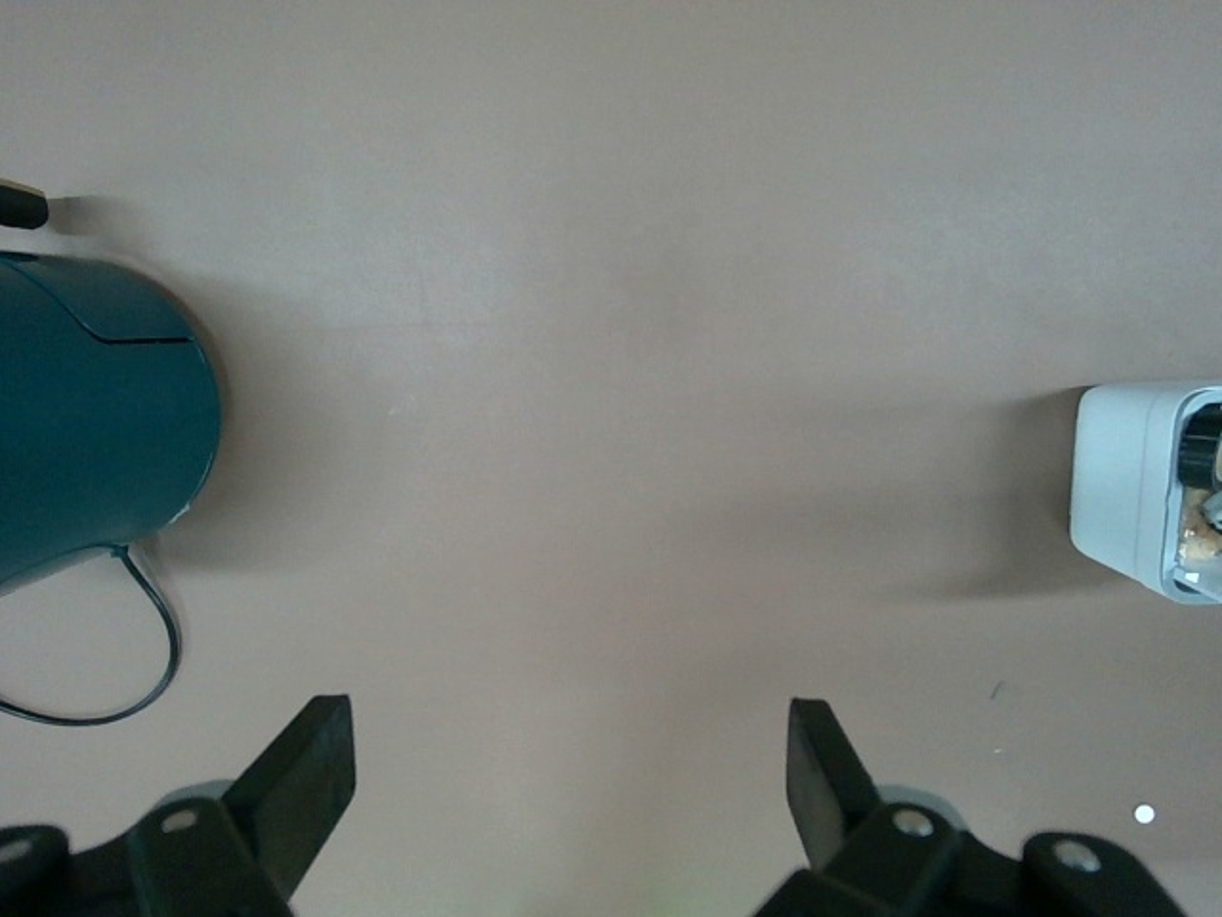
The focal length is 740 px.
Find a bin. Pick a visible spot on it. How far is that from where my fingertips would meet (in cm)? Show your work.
Where the fingertips would meet: at (570, 746), depth ≈ 16.4 cm
Bin: at (1127, 480), depth ≈ 52.8 cm
Forward = object depth − fingertip depth = 52.8 − 16.4 = 36.4 cm
Right of the fingertips ≈ 37.8 cm
Down from the fingertips ≈ -5.2 cm
Straight-line distance = √(forward² + right² + down²) = √(36.4² + 37.8² + (-5.2)²) = 52.7 cm
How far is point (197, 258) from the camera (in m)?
0.58
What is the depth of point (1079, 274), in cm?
58.5
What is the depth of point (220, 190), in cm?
57.1
